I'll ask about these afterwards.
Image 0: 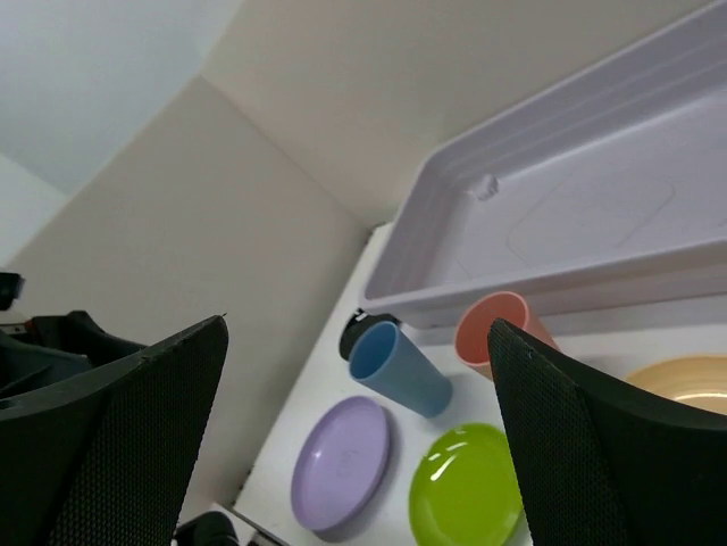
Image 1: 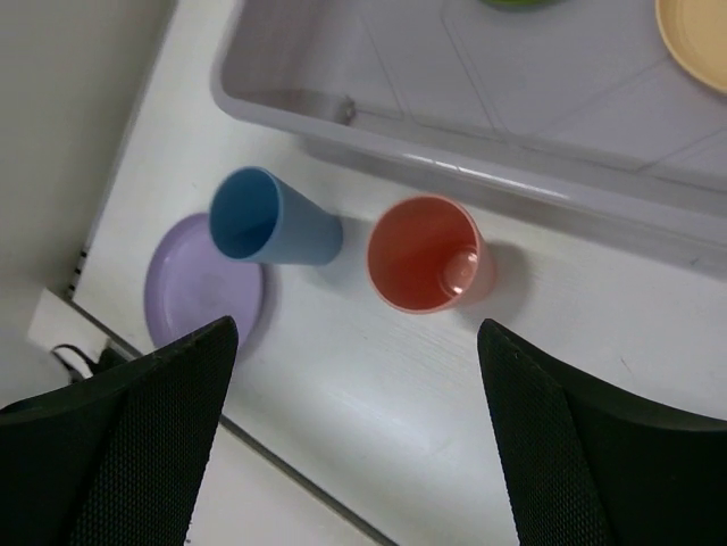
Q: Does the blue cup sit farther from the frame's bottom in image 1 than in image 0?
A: yes
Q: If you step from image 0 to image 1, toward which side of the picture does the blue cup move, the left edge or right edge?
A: left edge
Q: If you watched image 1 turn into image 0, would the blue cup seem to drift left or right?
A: right
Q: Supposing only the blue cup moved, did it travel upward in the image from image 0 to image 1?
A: yes
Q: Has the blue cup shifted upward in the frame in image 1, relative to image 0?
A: yes
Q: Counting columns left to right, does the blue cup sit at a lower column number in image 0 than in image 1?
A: no
